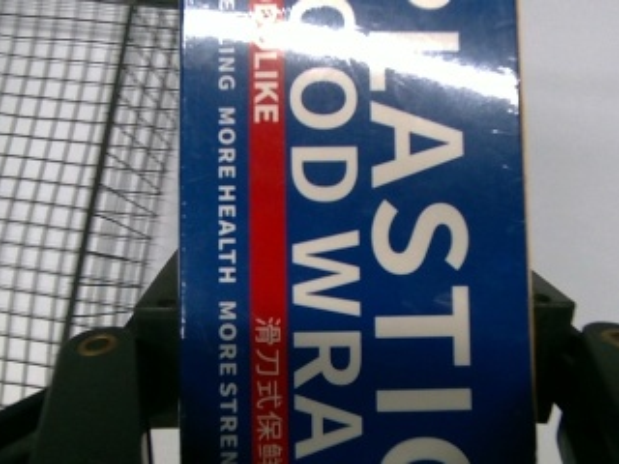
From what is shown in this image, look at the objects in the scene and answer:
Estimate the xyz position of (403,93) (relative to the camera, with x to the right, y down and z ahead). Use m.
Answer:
(0.015, -0.022, 0.066)

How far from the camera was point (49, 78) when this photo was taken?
10.07 inches

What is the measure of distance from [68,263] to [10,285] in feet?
0.12

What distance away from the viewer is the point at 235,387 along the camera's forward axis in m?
0.06

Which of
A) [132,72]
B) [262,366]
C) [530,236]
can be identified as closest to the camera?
[262,366]

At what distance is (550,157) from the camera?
0.23 meters

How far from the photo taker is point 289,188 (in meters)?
0.06

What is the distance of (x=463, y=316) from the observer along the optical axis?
6.3cm

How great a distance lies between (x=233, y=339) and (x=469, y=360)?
0.04 metres

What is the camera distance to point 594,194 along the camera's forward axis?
230mm

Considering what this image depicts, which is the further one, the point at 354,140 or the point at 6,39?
the point at 6,39

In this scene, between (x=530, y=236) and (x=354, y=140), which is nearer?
(x=354, y=140)

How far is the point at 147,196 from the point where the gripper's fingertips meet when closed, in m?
0.17

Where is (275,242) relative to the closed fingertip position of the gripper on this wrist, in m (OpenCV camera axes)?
(-0.011, -0.005, -0.049)

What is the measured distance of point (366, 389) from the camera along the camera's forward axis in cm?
6.2

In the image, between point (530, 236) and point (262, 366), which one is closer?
point (262, 366)

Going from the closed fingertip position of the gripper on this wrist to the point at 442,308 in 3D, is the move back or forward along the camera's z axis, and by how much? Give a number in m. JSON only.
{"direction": "back", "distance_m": 0.049}

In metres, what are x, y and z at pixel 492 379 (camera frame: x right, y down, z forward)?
(0.027, 0.022, 0.063)

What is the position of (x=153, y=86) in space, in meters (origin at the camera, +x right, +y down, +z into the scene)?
(-0.094, -0.088, 0.251)

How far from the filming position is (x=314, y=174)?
64 millimetres

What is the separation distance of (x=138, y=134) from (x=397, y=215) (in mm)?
223

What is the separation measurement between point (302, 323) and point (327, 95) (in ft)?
0.12

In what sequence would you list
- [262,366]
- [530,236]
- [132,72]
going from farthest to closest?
[132,72] → [530,236] → [262,366]

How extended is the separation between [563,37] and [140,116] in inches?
9.86

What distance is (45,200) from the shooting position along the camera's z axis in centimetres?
24.5

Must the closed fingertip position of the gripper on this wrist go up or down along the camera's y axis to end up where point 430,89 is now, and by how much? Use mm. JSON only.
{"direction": "up", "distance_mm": 29}
